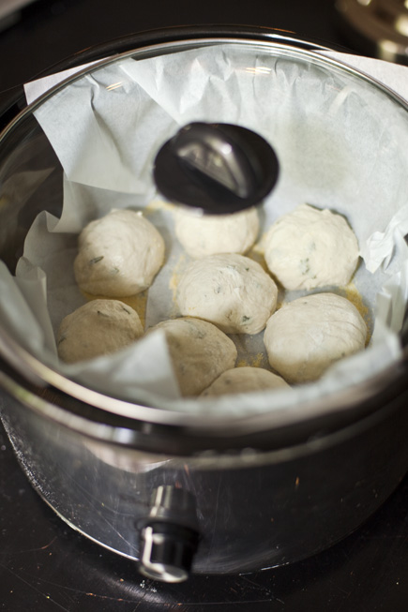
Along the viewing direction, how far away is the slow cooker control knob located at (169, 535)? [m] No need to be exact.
0.45 metres
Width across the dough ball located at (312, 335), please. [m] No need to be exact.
0.06 metres
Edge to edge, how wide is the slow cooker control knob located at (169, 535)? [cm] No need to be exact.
3 centimetres
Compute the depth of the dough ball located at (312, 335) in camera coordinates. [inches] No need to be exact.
21 inches
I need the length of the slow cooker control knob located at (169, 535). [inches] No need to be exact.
2 inches
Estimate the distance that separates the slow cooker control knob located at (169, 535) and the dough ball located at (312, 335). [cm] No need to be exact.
15 centimetres
